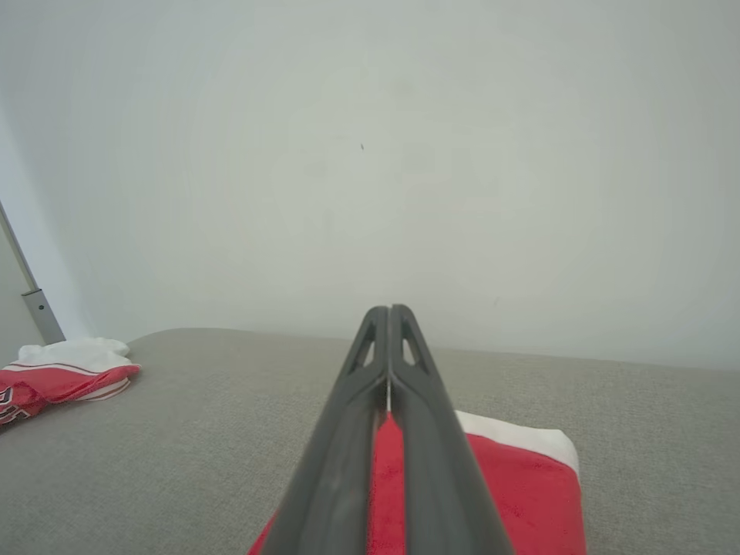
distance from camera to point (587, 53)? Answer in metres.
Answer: 0.421
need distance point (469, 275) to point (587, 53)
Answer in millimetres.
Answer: 305
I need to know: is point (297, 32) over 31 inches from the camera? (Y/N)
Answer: N
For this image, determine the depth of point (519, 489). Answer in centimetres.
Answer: 18.6
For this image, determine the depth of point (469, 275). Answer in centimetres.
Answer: 55.7
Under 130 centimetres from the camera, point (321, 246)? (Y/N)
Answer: Y
